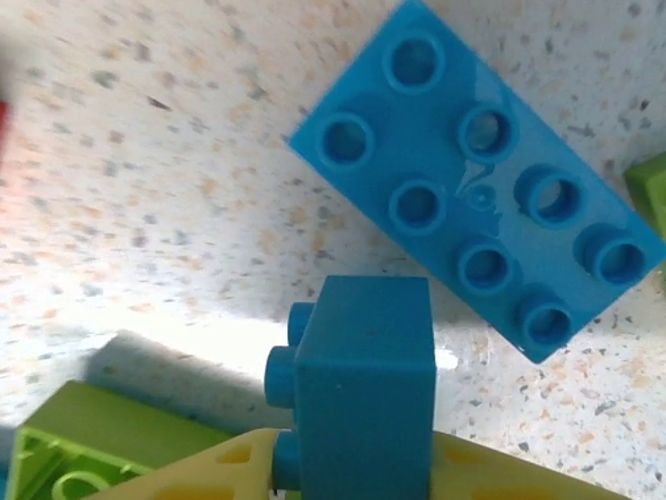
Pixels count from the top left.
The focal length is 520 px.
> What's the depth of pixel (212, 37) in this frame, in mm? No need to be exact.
about 103 millimeters
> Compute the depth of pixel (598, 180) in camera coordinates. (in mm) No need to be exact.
about 86 millimeters
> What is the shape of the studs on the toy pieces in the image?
Hollow, round cylinders
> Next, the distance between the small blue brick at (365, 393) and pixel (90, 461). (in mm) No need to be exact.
about 79 millimeters
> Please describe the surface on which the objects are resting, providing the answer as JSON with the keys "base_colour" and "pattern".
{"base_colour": "white", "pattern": "speckled"}
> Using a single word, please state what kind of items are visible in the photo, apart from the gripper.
Bricks
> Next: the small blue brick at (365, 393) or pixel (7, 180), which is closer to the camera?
the small blue brick at (365, 393)
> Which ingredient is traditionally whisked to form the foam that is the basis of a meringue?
Egg whites
